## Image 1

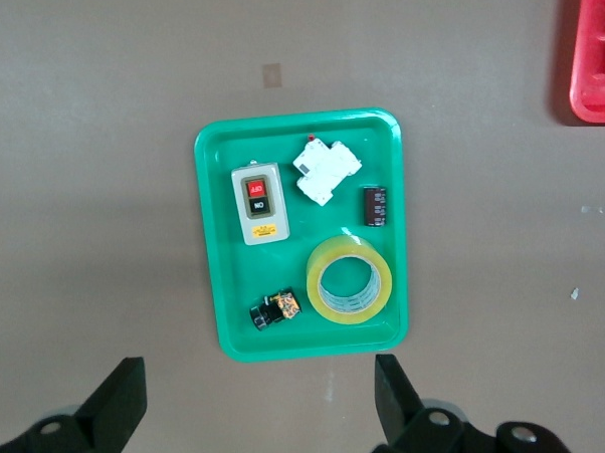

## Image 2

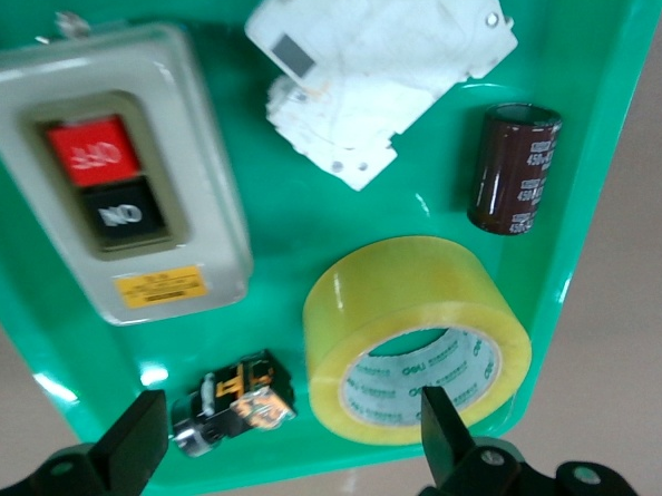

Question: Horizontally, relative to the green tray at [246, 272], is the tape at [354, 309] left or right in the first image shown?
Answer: Right.

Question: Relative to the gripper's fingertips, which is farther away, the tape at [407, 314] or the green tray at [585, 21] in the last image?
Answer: The green tray.

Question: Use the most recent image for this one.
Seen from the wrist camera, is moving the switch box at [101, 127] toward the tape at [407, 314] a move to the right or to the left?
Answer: Right.

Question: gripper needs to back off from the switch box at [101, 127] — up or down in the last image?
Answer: Down.

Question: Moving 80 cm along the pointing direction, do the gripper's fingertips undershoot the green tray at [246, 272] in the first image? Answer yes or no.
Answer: No.

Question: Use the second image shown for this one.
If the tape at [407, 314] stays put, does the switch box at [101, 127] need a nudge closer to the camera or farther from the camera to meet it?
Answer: Farther.

